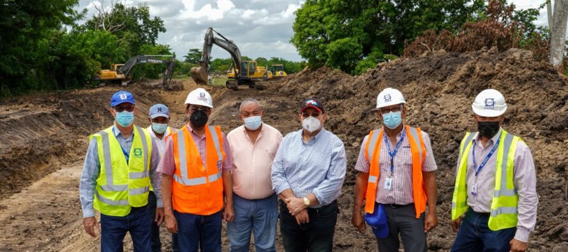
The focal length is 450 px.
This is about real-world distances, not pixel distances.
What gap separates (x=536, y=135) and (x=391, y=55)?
49.2 ft

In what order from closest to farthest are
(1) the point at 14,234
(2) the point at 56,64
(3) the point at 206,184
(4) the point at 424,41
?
(3) the point at 206,184 < (1) the point at 14,234 < (4) the point at 424,41 < (2) the point at 56,64

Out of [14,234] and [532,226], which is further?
[14,234]

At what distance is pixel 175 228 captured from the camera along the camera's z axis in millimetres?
4016

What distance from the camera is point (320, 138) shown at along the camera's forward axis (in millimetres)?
3848

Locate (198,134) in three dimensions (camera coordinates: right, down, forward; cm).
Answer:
(-77, 8, 405)

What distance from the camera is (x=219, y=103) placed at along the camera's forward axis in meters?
24.0

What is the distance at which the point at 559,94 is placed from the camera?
30.7 feet

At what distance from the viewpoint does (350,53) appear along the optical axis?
24.1 meters

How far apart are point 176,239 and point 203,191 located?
1.17 meters

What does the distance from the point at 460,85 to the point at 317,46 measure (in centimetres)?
1633

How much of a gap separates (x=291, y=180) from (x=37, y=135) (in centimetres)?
1330

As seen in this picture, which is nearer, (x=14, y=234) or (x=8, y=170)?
(x=14, y=234)

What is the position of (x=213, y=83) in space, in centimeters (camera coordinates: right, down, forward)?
(-696, -422, 4447)

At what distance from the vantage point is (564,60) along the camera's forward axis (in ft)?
64.1

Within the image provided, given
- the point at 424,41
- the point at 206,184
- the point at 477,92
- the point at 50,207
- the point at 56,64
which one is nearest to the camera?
the point at 206,184

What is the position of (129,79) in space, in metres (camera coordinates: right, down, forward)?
(-11.60, -3.49, 33.78)

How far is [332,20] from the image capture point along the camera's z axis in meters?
25.0

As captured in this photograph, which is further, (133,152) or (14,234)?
(14,234)

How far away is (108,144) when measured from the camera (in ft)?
13.0

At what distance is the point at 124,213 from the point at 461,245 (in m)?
2.91

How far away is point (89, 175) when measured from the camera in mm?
3912

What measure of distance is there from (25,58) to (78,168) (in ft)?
51.5
